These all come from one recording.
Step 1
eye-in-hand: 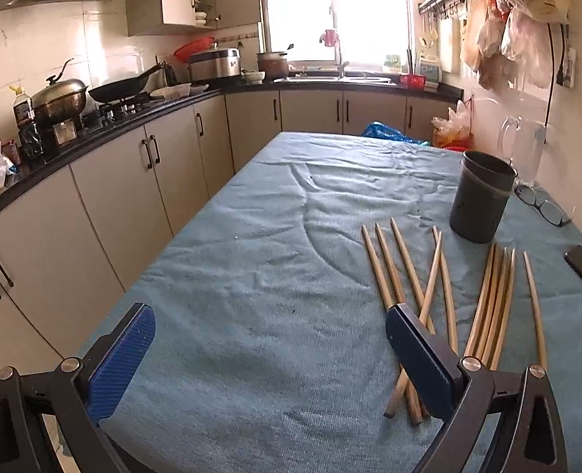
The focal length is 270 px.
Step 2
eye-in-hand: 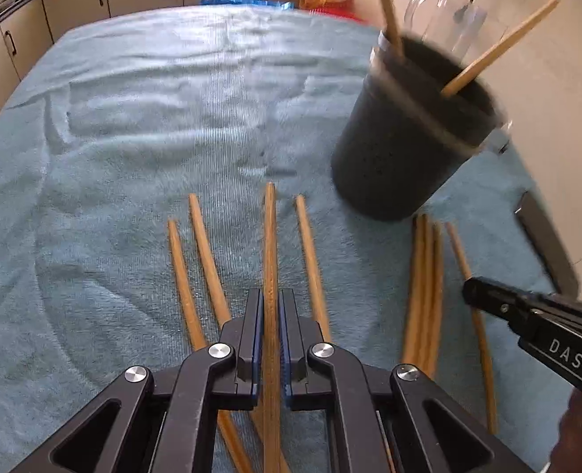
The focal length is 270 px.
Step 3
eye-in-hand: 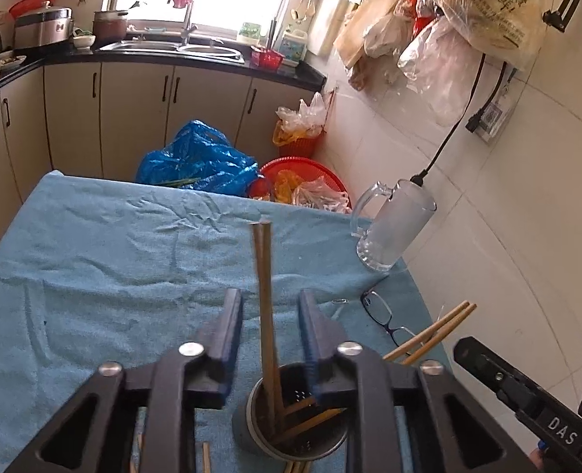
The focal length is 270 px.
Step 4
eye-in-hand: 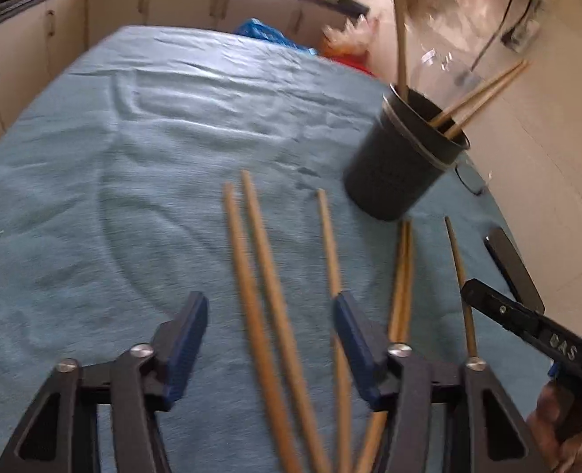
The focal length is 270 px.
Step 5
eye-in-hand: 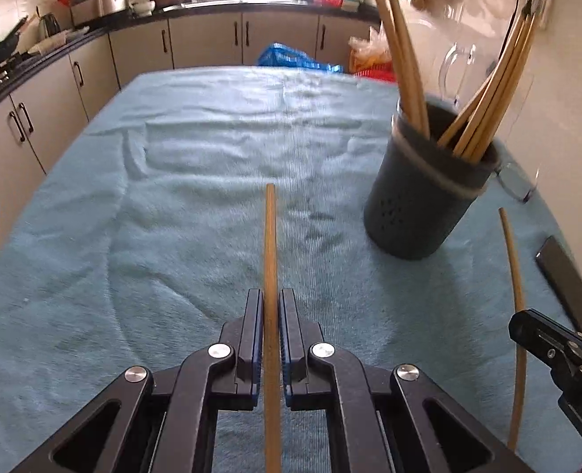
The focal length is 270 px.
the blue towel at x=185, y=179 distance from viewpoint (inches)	9.1
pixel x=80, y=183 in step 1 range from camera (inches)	26.1
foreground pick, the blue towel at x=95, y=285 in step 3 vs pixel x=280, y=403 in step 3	pixel x=280, y=403 in step 3
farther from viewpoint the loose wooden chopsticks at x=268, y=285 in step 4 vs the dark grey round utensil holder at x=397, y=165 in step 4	dark grey round utensil holder
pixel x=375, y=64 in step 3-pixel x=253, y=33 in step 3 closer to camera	pixel x=375, y=64 in step 3
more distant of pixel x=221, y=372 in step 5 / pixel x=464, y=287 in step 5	pixel x=464, y=287 in step 5
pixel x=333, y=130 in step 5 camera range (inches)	12.2
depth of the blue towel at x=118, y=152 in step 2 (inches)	6.2
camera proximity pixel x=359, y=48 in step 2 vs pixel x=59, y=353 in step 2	pixel x=59, y=353 in step 2
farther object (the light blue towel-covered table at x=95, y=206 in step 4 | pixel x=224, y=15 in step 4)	pixel x=224, y=15 in step 4
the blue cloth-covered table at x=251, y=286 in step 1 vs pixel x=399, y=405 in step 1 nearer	pixel x=399, y=405 in step 1
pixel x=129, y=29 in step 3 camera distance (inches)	42.7
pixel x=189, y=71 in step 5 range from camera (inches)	16.2
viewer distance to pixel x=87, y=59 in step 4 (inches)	9.3
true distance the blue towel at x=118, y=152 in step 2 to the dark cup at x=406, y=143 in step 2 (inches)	7.2
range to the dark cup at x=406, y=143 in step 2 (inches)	4.8
